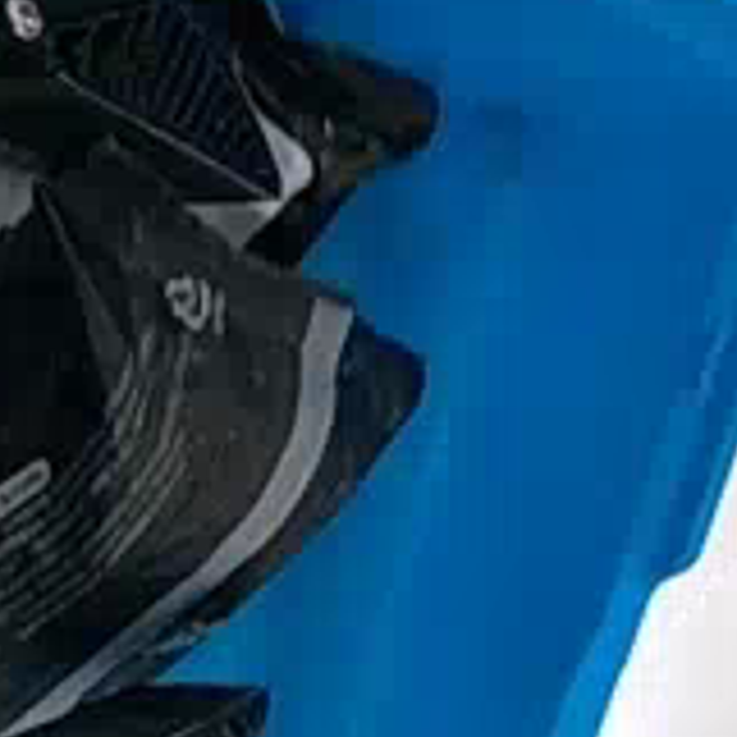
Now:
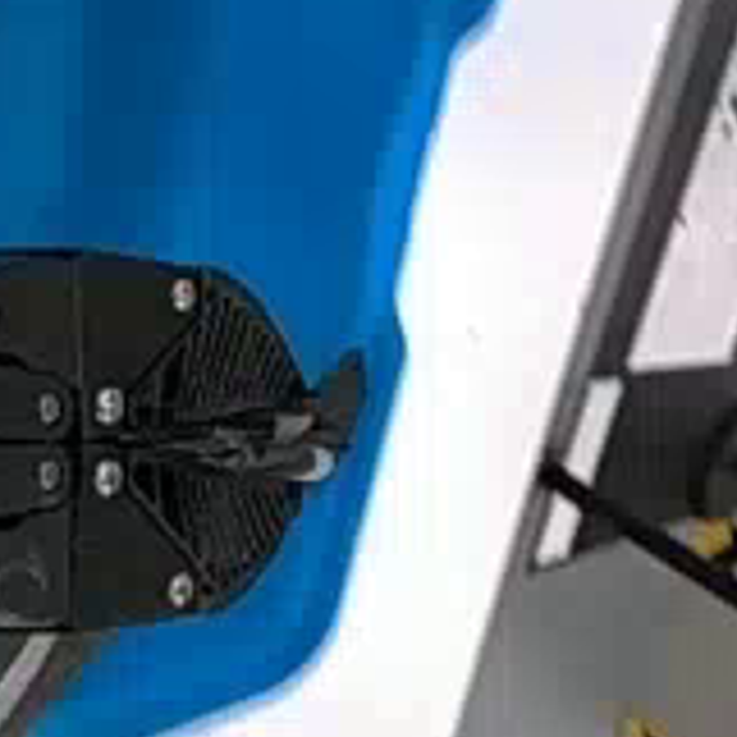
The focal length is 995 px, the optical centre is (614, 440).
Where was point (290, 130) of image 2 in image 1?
[473, 642]
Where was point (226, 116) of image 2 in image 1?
[413, 613]
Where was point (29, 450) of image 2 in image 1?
moved
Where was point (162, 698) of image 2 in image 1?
out of view
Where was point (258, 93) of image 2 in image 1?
[447, 597]
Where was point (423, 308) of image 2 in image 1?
out of view
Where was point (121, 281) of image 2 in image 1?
moved
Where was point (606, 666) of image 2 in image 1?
out of view
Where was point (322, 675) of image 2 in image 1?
out of view
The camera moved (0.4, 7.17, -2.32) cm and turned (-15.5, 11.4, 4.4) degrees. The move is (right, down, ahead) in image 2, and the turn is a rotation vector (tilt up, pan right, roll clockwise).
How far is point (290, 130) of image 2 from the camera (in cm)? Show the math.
In image 1: (473, 642)
Lens distortion: small
Without the rotation = (473, 642) rotated by (15.5, -11.4, -4.4) degrees = (273, 391)
Disparity in y = 391 - 130 = 261 px
Pixels from centre = 391 - 440 = -49 px
Depth = (focal length * move down - pixels from centre * move ahead) / disparity = (995 * 7.17 - (-49) * (-2.32)) / 261 = (7134.15 - 113.68) / 261 = 7020.47 / 261 = 26.9 cm
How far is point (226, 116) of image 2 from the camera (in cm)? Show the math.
In image 1: (413, 613)
Lens distortion: small
Without the rotation = (413, 613) rotated by (15.5, -11.4, -4.4) degrees = (203, 367)
Disparity in y = 367 - 116 = 251 px
Pixels from centre = 367 - 440 = -73 px
Depth = (focal length * move down - pixels from centre * move ahead) / disparity = (995 * 7.17 - (-73) * (-2.32)) / 251 = (7134.15 - 169.36) / 251 = 6964.79 / 251 = 27.7 cm
